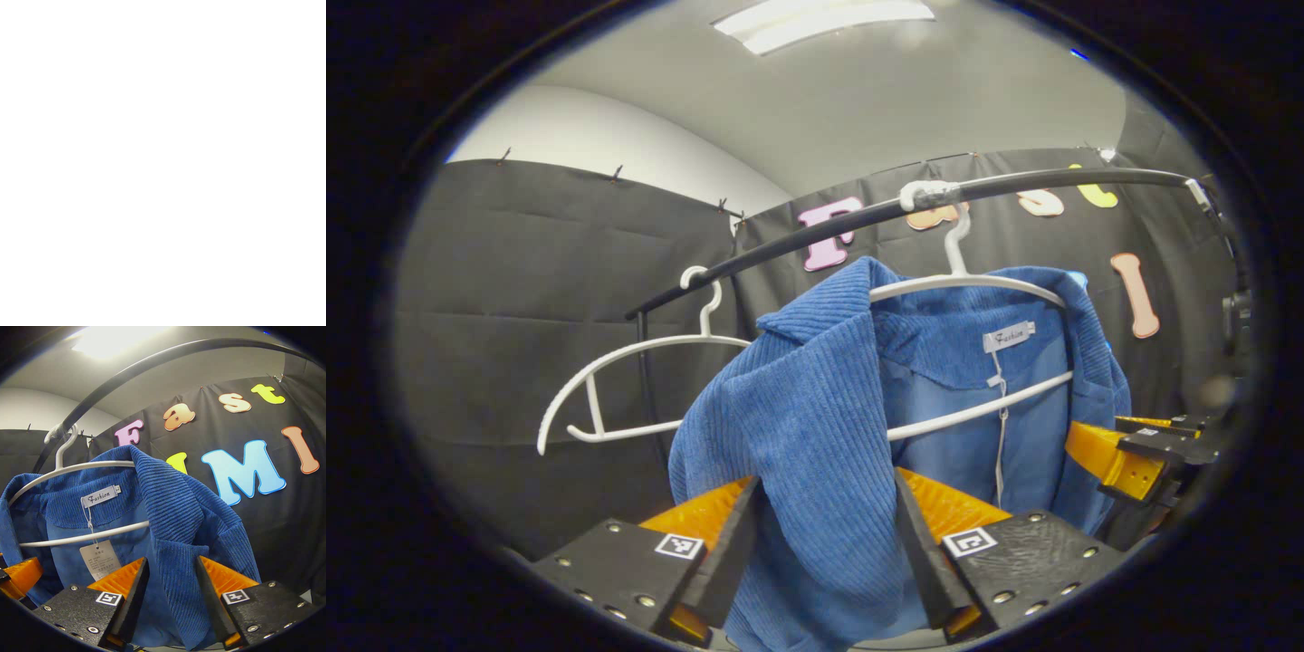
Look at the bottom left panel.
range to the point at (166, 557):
12.1 centimeters
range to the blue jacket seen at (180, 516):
13.7 centimeters
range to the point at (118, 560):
16.0 centimeters
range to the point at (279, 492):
49.2 centimeters
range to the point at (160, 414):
89.6 centimeters
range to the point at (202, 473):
70.1 centimeters
